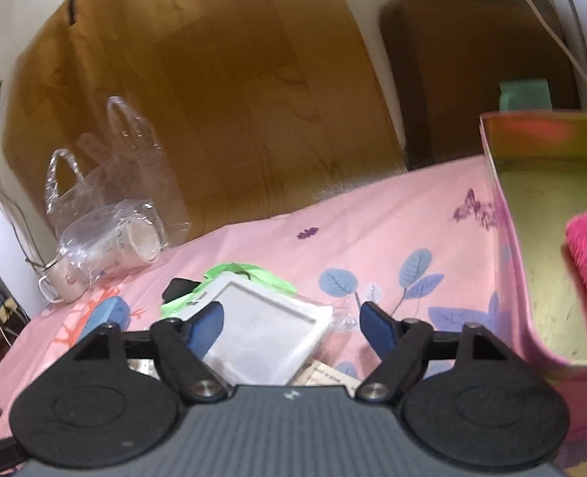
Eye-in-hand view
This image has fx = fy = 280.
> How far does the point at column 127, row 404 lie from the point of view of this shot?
Roughly 4.5 centimetres from the viewpoint.
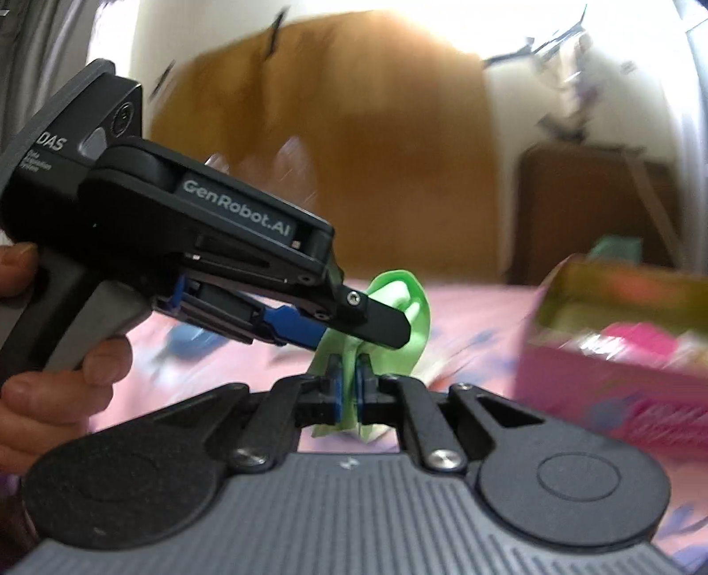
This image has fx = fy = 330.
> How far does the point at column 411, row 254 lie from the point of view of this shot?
Roughly 59.0 centimetres from the viewpoint.
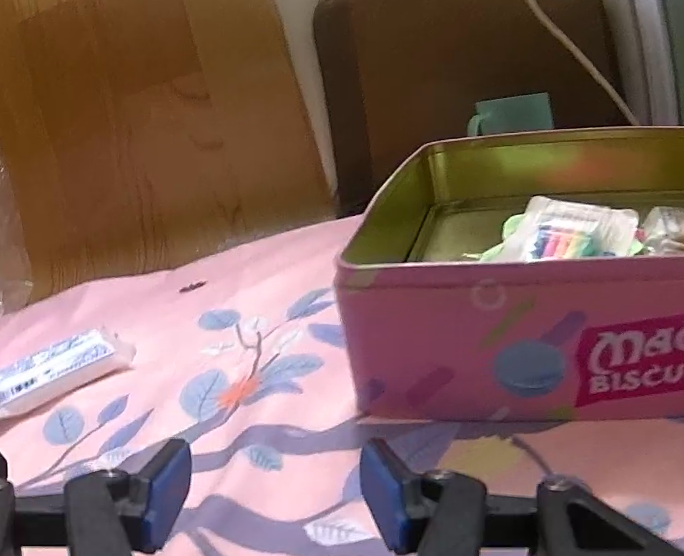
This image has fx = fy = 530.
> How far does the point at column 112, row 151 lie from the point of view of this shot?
Roughly 52.6 centimetres from the viewpoint.
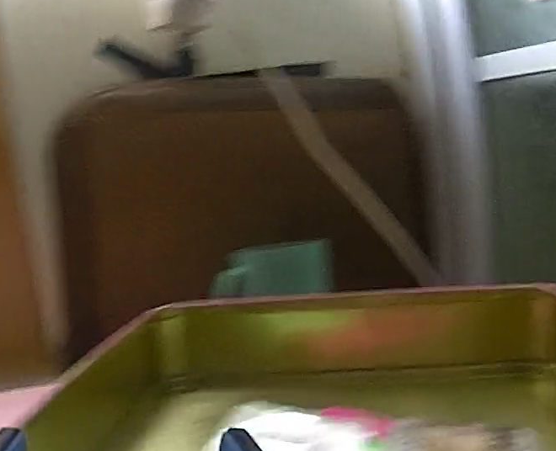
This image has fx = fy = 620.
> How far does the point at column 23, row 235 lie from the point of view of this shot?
Roughly 52.6 centimetres from the viewpoint.
